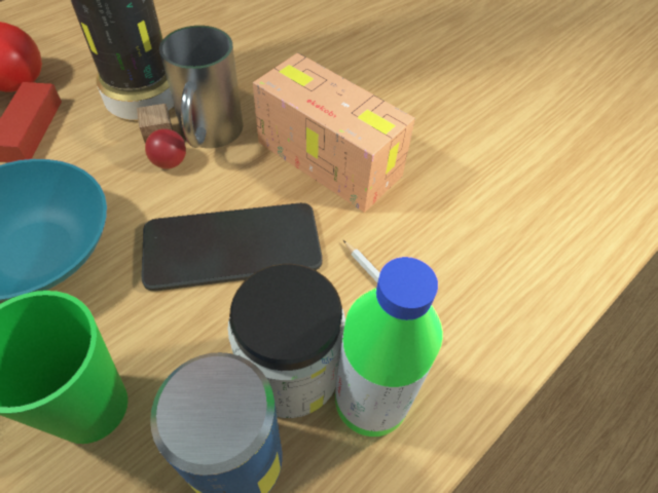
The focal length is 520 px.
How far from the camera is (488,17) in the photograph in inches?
28.33

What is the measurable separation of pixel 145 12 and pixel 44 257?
0.248 meters

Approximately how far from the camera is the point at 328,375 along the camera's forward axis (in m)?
0.354

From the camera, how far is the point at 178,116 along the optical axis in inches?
21.23

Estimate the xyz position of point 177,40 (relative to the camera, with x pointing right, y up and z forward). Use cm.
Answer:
(-14.9, 20.2, 51.3)

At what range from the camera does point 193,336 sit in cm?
43.3

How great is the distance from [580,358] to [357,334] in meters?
1.156

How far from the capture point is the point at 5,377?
33.7cm

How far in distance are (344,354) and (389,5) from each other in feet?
1.900

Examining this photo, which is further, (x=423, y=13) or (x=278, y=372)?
(x=423, y=13)

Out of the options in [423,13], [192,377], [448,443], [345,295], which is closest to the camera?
[192,377]

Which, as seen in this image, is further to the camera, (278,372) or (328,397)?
(328,397)

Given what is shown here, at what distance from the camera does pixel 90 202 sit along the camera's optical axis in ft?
1.569

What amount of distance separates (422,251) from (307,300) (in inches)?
7.34

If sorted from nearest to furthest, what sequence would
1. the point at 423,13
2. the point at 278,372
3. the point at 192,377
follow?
the point at 192,377
the point at 278,372
the point at 423,13

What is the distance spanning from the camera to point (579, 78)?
25.58 inches

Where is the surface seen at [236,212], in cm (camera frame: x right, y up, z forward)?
(-8.8, 3.3, 49.9)

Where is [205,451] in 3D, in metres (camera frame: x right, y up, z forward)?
(-0.063, -0.104, 0.266)

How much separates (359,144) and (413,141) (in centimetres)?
13.9

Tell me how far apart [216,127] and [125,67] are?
0.107 meters

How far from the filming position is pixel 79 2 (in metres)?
0.474

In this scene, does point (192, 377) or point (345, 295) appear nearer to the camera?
point (192, 377)

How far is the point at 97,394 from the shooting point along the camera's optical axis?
33.1 centimetres
